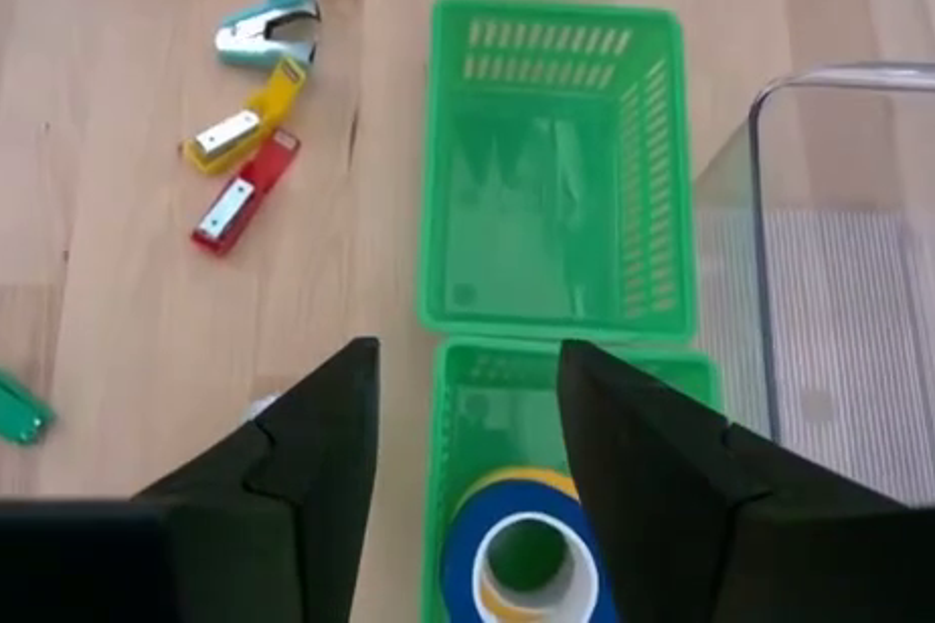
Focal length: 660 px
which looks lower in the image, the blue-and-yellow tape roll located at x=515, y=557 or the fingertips the blue-and-yellow tape roll located at x=515, y=557
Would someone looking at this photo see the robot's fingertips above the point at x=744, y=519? yes
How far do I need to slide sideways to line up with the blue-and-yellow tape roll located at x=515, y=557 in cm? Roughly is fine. right 3cm
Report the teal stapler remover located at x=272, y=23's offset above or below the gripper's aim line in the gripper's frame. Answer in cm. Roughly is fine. up 5cm
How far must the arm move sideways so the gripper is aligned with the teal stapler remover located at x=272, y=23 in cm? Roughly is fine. left 9cm
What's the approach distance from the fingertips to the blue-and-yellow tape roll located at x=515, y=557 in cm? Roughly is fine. about 11cm
